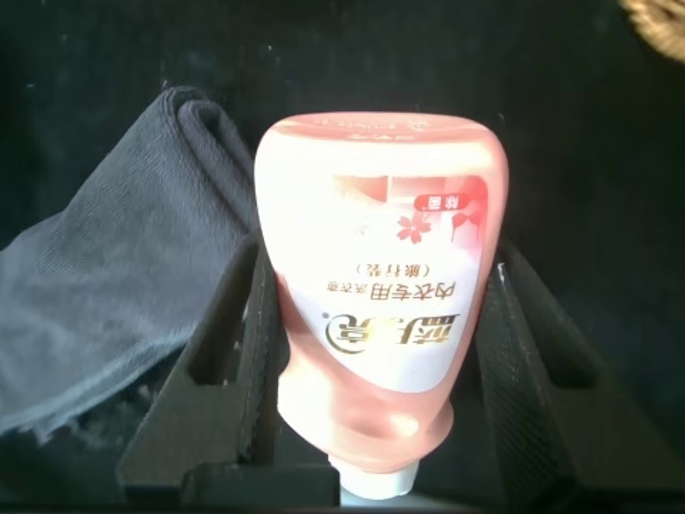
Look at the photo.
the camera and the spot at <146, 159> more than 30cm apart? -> No
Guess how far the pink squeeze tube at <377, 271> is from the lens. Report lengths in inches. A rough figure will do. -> About 4in from the camera.
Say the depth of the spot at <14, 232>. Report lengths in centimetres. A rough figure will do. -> Approximately 24cm.
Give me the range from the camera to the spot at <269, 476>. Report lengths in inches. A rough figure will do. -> I'd say 3in.
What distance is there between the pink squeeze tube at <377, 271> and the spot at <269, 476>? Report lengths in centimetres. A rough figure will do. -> Roughly 5cm.
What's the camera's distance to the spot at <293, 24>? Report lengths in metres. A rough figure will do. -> Somewhere near 0.18m.
